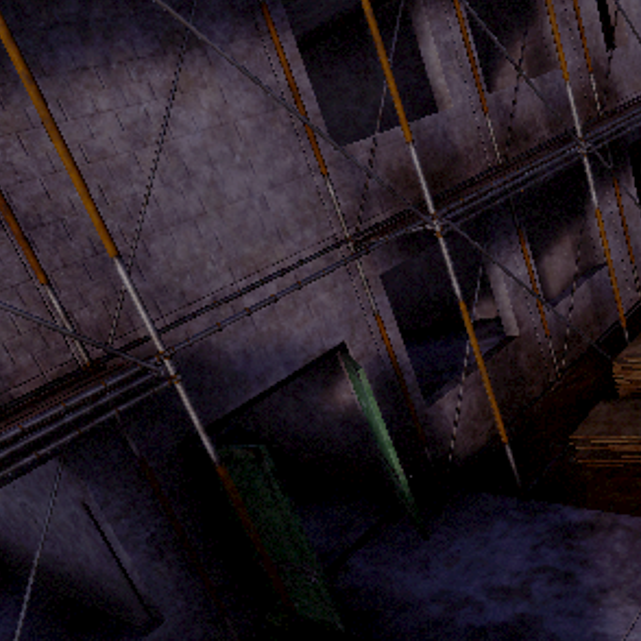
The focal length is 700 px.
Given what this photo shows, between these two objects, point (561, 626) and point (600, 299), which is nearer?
point (561, 626)

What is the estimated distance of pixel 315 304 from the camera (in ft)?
31.3

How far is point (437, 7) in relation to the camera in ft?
39.1

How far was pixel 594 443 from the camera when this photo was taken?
962 centimetres

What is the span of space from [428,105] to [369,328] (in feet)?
29.9

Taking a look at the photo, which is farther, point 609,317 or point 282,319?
point 609,317

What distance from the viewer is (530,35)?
1517cm

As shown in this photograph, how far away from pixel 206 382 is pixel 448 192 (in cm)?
519

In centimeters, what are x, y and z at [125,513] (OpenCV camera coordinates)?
(-207, 211, 746)

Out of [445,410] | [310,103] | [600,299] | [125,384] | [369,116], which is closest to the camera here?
[125,384]

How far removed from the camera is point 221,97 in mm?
8992

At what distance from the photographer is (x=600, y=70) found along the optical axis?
50.7 feet

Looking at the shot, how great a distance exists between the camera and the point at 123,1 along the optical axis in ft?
27.3

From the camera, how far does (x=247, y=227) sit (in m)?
8.99

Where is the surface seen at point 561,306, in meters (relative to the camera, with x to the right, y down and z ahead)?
(4.79, -0.21, 13.64)

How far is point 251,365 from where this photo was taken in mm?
8757

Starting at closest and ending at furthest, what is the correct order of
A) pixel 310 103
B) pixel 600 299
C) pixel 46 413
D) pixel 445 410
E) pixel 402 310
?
pixel 46 413 → pixel 310 103 → pixel 445 410 → pixel 600 299 → pixel 402 310

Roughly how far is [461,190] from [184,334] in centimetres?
513

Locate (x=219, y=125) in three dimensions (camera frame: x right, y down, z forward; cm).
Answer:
(-114, -220, 892)

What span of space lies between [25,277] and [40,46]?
2.28 m

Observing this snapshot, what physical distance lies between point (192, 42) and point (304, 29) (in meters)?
8.58

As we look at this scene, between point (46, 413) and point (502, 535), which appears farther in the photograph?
point (502, 535)

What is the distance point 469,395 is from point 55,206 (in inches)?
271
